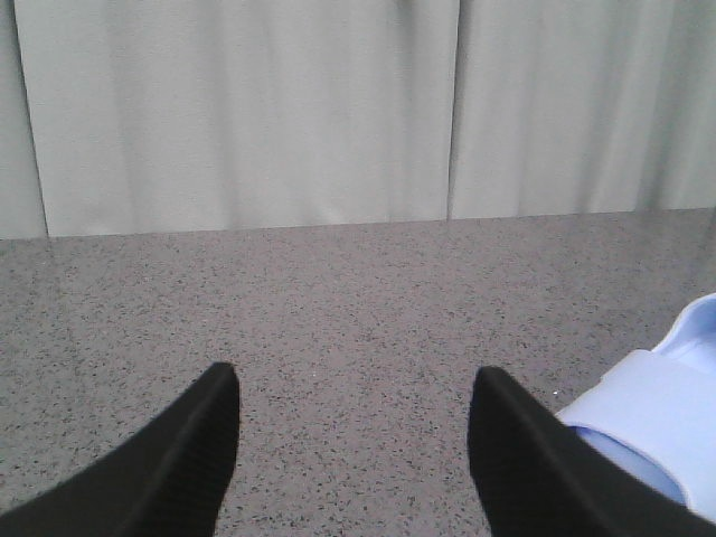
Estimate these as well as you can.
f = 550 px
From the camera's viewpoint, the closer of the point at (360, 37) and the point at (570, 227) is the point at (360, 37).
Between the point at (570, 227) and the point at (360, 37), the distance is 323 millimeters.
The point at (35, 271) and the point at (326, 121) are 311 millimeters apart.
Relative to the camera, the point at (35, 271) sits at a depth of 502 millimeters.
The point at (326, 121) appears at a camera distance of 585 millimeters.
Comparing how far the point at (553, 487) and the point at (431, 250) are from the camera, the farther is the point at (431, 250).
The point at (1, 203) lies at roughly 537 millimeters from the camera.
